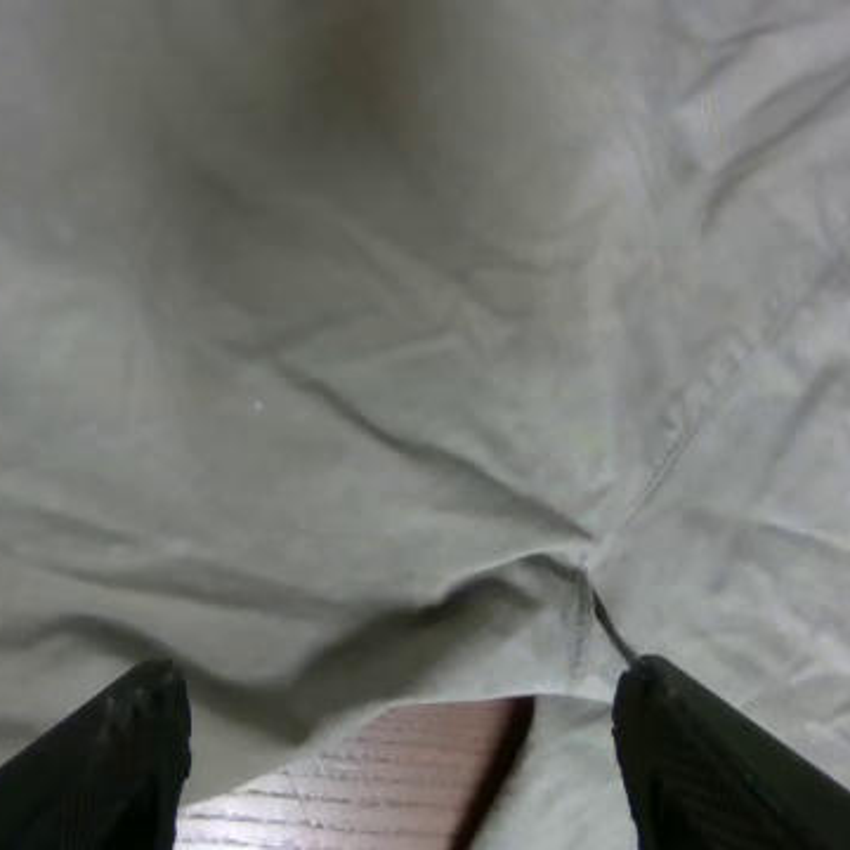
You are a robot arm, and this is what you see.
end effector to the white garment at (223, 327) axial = 12.8 centimeters
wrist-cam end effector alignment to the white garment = Left by 4.9 centimeters and up by 0.5 centimeters
